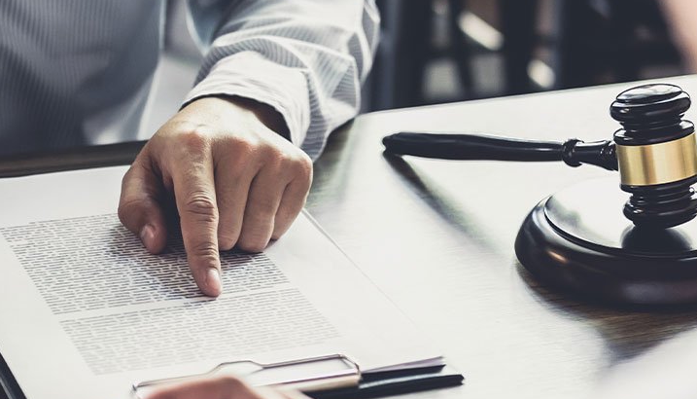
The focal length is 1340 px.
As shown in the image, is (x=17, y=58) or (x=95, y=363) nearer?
(x=95, y=363)

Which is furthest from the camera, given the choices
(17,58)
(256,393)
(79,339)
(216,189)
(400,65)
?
(400,65)

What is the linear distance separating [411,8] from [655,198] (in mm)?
2435

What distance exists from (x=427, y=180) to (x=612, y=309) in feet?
0.92

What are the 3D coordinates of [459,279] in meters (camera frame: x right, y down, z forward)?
(0.09, 0.06, 1.05)

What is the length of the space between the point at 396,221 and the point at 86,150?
1.07ft

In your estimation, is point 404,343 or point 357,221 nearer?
point 404,343

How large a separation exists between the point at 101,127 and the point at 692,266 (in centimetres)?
81

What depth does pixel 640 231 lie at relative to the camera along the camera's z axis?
41.2 inches

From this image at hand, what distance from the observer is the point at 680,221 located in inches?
41.4

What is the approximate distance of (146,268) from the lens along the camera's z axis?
1.03 m

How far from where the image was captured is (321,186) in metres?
1.23

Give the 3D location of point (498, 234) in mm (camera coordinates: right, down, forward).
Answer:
(125, 29, 1136)

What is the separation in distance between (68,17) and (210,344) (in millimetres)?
696

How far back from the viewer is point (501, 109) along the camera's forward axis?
4.70 feet

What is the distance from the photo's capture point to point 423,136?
4.15 ft

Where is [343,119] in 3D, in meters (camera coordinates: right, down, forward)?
(-0.01, -0.08, 1.38)

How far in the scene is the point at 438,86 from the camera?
170 inches

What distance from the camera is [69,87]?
1.52 m

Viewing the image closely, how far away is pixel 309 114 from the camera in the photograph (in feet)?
4.30

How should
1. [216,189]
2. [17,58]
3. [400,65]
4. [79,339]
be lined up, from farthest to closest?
[400,65], [17,58], [216,189], [79,339]

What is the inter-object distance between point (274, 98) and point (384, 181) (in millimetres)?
130

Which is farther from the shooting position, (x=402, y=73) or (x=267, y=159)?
(x=402, y=73)
